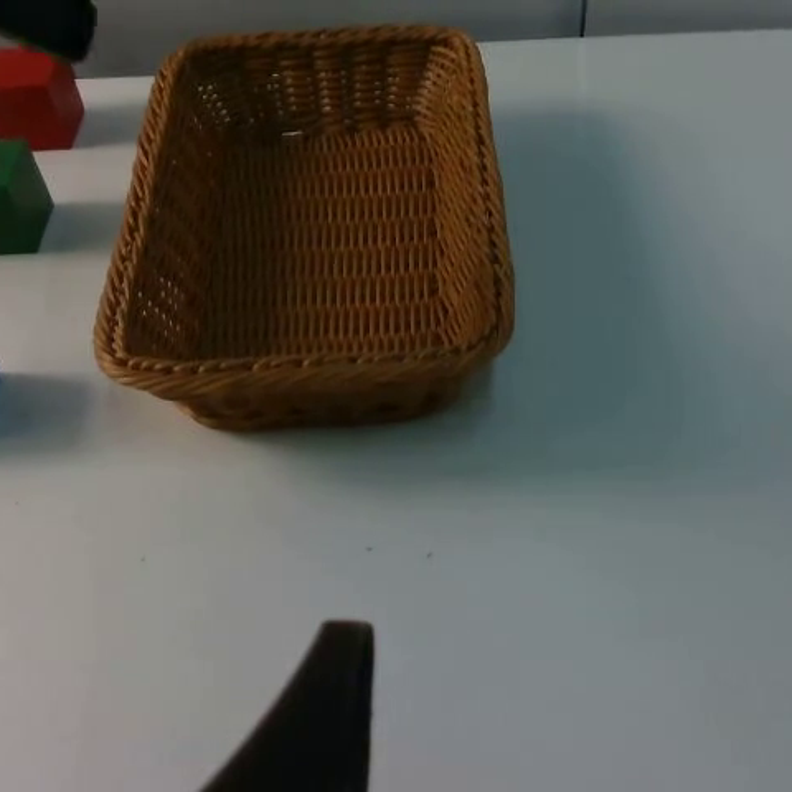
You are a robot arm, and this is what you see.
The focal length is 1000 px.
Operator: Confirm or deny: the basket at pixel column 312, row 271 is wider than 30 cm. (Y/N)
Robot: N
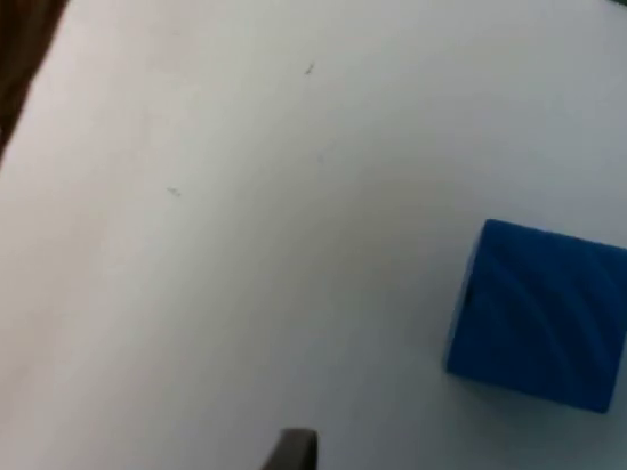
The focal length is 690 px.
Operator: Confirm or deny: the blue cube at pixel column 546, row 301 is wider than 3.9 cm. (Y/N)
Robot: Y
